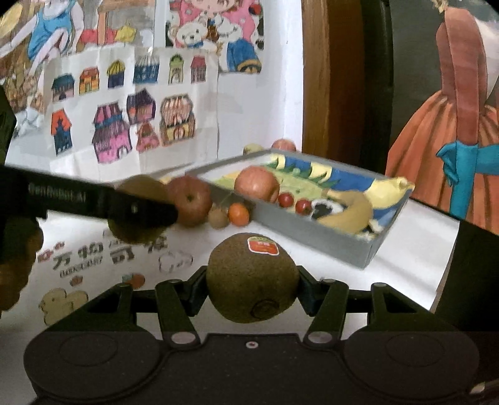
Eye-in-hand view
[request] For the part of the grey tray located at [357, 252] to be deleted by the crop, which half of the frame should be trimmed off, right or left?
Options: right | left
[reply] right
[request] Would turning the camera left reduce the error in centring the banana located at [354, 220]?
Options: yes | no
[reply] no
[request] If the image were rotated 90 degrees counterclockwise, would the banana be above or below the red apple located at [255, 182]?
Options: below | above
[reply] above
